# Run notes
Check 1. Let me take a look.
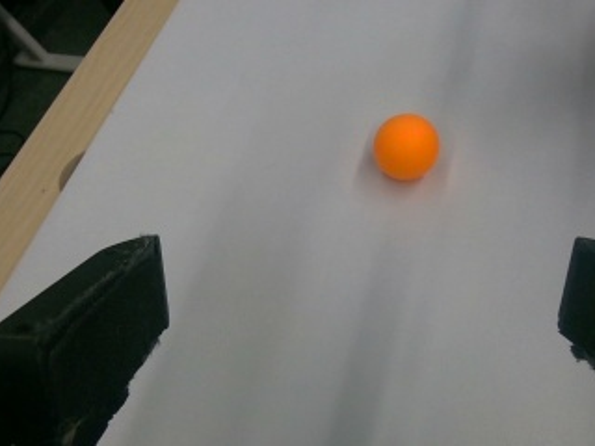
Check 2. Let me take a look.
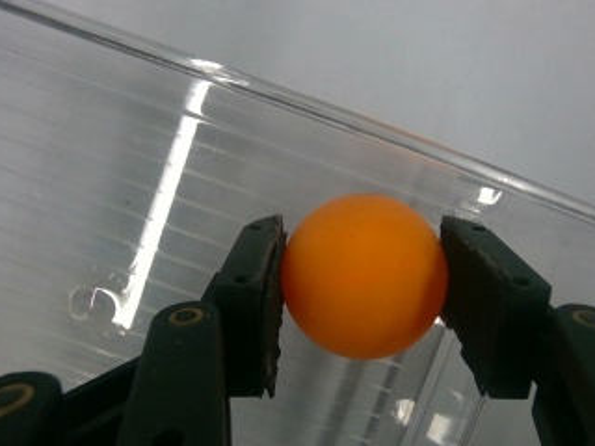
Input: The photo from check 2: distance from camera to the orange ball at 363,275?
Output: 74 millimetres
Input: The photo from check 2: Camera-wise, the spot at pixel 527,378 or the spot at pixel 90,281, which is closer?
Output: The spot at pixel 527,378
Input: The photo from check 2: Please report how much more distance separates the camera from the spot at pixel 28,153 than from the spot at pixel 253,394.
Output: 81 millimetres
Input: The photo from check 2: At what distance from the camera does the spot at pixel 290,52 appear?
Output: 145 millimetres
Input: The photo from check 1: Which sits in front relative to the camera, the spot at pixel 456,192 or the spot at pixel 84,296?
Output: The spot at pixel 84,296
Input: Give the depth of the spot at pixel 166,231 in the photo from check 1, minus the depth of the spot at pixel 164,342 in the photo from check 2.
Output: 224 millimetres
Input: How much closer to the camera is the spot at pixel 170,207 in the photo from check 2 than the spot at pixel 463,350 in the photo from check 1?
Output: 55 millimetres
